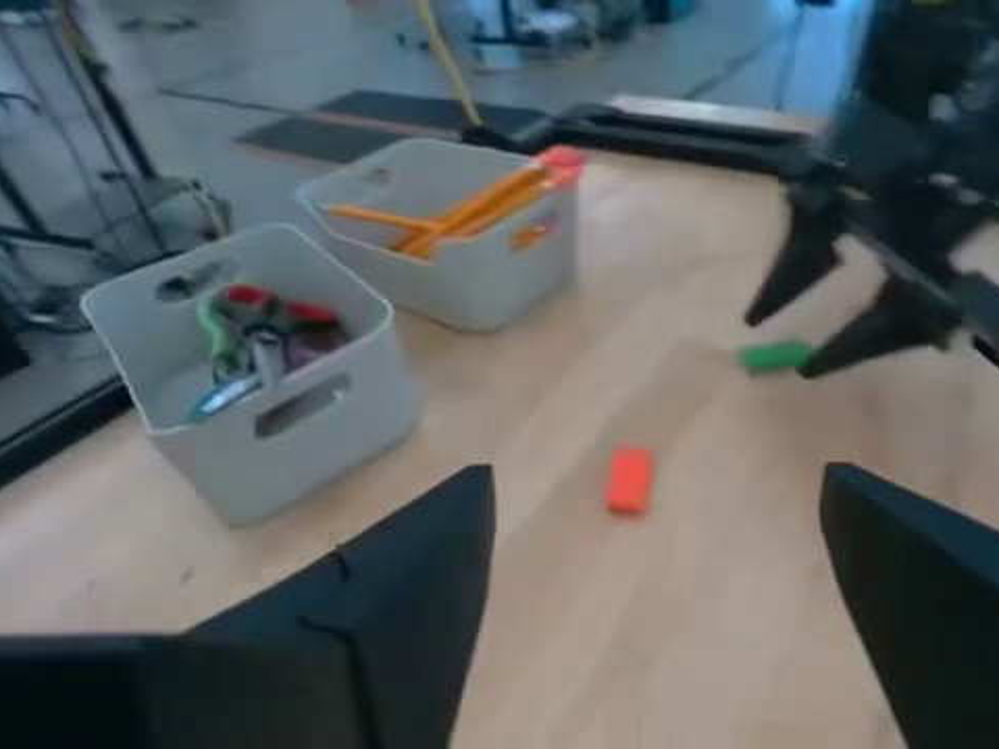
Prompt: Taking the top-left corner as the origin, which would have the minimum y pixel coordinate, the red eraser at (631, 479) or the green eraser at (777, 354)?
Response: the green eraser

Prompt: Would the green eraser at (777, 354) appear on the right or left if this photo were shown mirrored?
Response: left

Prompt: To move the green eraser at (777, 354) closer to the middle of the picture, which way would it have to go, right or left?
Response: left

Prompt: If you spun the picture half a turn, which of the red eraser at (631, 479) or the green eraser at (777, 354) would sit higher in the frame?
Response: the red eraser

